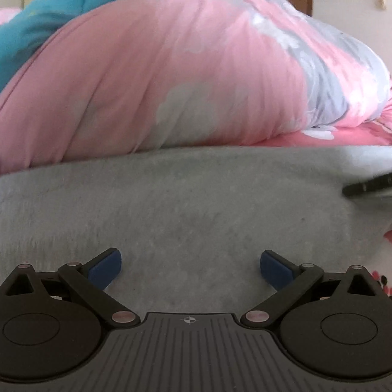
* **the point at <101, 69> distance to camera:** 7 in
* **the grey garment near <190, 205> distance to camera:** 8 in
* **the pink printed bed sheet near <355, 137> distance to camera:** 18 in
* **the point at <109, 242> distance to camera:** 6 in
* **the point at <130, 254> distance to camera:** 6 in
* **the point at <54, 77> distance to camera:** 6 in
